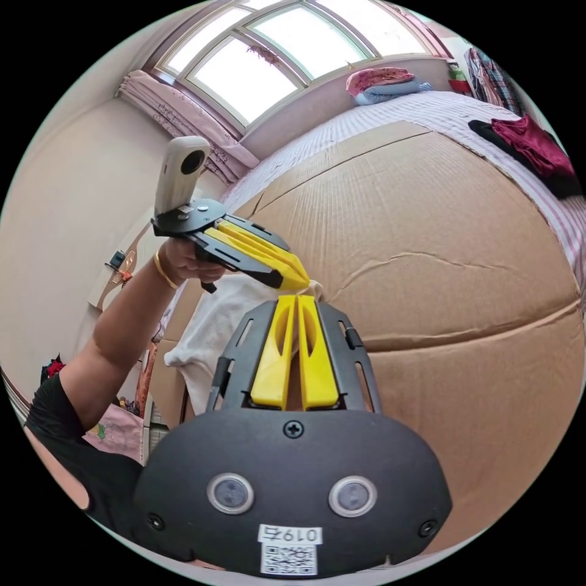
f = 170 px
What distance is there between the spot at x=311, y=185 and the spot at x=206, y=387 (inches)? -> 28.7 inches
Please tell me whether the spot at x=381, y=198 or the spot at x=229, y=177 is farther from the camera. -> the spot at x=229, y=177
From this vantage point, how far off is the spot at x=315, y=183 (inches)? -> 21.9 inches
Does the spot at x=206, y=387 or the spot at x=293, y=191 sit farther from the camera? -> the spot at x=293, y=191
